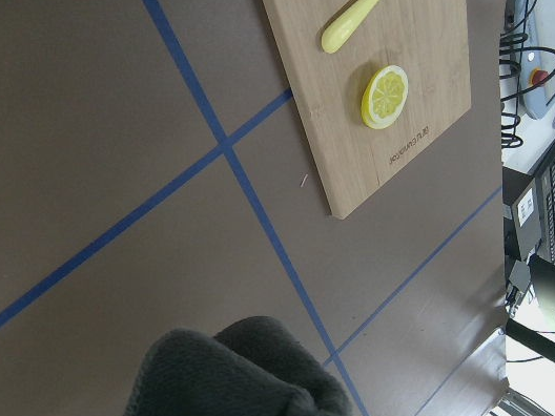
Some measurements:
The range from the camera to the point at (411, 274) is 0.738 meters.
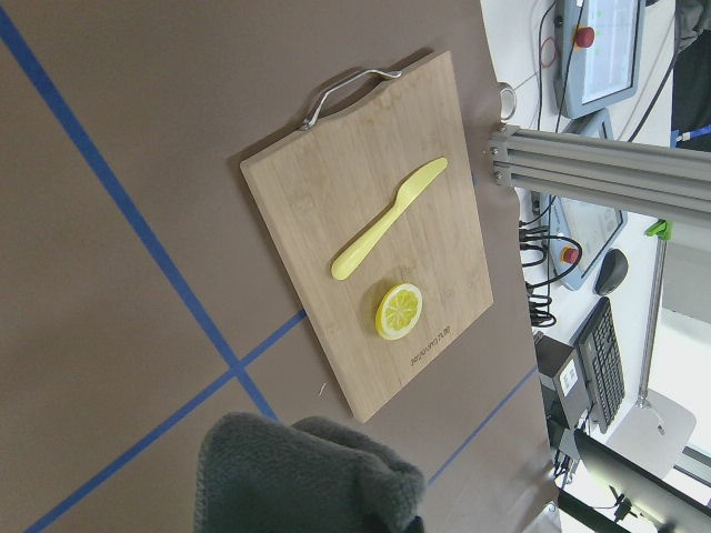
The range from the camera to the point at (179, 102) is 0.362 meters.
